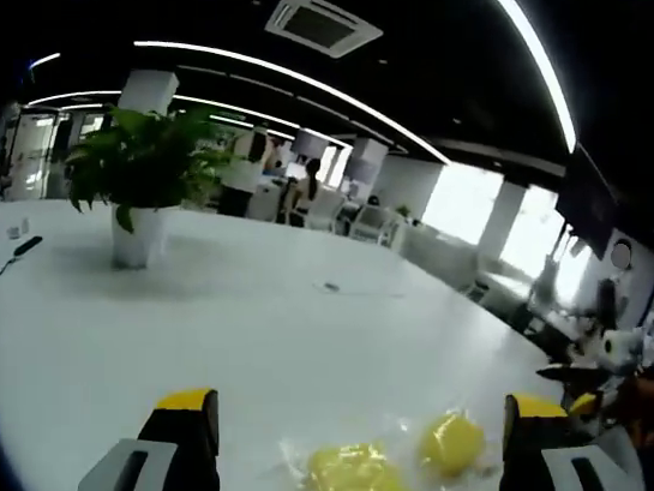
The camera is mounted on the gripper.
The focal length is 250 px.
How much farther off is pixel (481, 419) than pixel (459, 461) in inches?
4.2
Depth comparison between pixel (449, 199) and pixel (429, 286): which is farther?
pixel (449, 199)
Need depth of pixel (165, 331) from the camera. Use inches.
11.6
depth from camera for pixel (307, 267)
Use inches.
28.6
